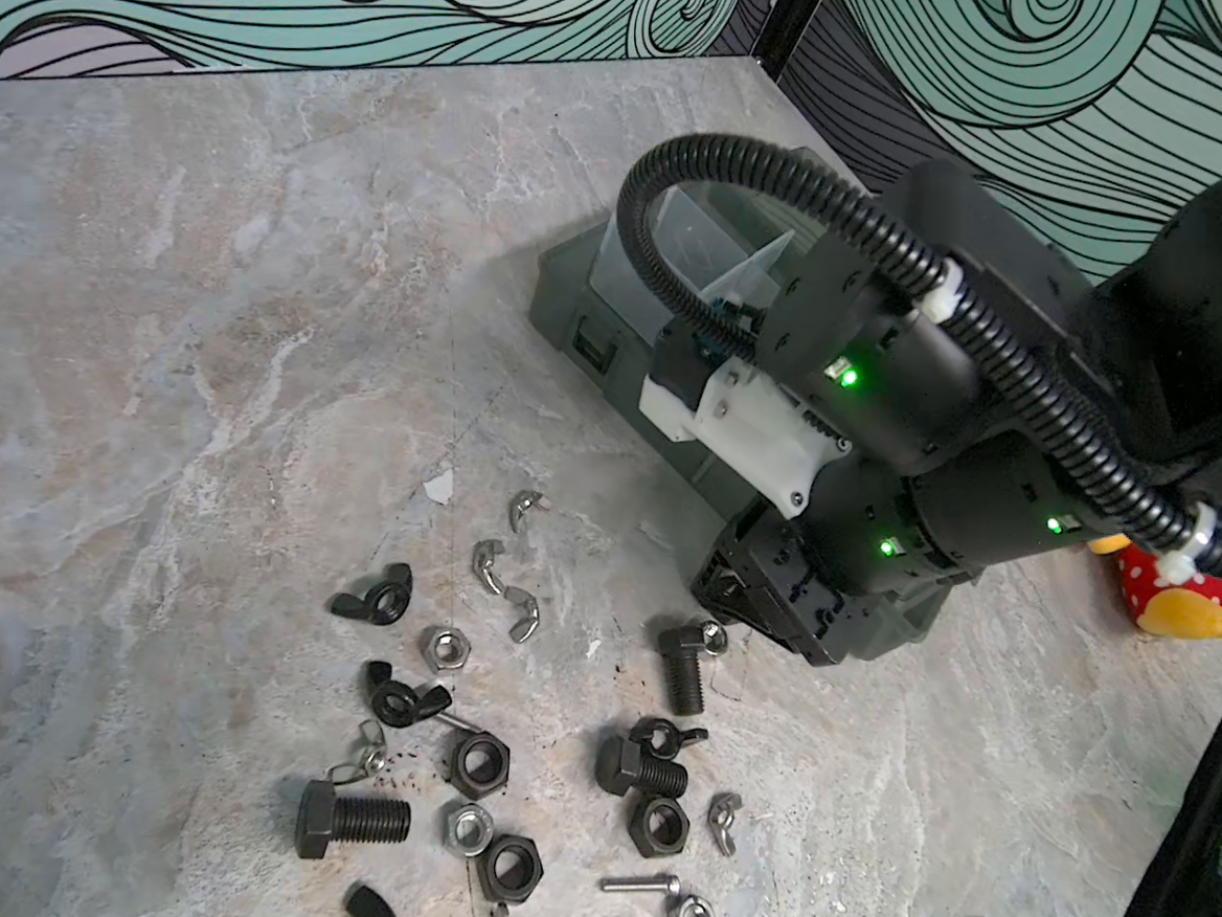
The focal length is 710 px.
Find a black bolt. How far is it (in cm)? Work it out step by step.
Location: (334, 815)
Edges: (297, 819), (410, 819)
Size in the image = 410 − 297 = 113 px
Actual size ≈ 4.2 cm
Depth = focal length × actual size / size in the image = 710 × 4.2 / 113 = 26.4 cm
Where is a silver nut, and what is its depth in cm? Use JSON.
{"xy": [467, 829], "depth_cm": 29.9}
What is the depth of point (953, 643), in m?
0.457
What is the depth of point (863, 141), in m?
0.763
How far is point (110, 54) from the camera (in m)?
0.430
